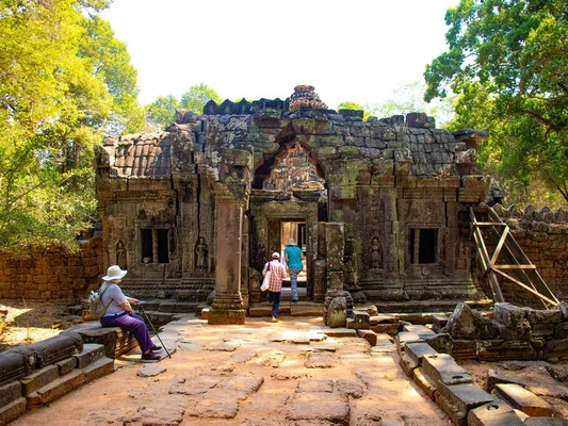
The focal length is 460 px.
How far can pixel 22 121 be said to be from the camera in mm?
12955

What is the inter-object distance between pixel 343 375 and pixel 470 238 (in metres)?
7.12

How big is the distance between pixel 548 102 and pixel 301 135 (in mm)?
9757

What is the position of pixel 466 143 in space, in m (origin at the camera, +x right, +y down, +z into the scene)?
(4.99, -1.91, 12.49)

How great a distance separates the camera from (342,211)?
11.3m

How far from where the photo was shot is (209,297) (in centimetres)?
983

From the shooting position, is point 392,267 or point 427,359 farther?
point 392,267

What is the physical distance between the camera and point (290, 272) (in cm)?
1067

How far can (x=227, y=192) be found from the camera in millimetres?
9046

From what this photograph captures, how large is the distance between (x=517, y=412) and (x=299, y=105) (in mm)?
9622

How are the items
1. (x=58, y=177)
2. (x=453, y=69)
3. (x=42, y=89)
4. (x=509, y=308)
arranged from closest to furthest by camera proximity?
(x=509, y=308) → (x=58, y=177) → (x=42, y=89) → (x=453, y=69)

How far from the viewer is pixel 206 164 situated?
436 inches

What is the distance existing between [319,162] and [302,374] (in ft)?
21.9

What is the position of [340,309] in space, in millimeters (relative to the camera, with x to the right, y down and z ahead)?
(1071, 1827, 8666)

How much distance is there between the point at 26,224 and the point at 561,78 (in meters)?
15.4

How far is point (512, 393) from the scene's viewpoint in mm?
4526

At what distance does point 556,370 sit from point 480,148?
1310 centimetres

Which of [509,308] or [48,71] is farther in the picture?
[48,71]

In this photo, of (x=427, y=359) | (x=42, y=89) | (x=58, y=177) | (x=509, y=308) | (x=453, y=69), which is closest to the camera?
(x=427, y=359)

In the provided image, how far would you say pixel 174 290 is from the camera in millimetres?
11231

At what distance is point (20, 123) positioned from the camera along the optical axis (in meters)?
12.9

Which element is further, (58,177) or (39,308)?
(39,308)

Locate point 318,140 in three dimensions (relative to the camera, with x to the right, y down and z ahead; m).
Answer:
(0.85, -1.81, 11.38)
